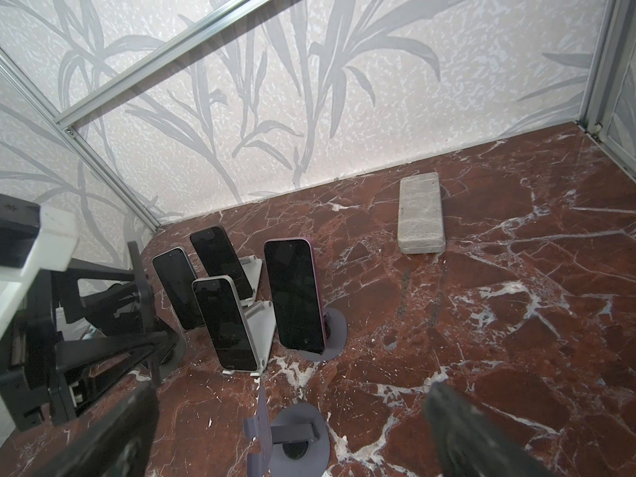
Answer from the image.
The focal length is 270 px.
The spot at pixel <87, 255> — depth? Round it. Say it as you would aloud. seventy-four centimetres
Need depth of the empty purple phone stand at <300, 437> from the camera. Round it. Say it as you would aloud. thirty-one centimetres
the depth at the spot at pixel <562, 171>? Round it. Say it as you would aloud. forty-eight centimetres
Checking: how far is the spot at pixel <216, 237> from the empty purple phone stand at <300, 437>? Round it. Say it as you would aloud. thirty-one centimetres
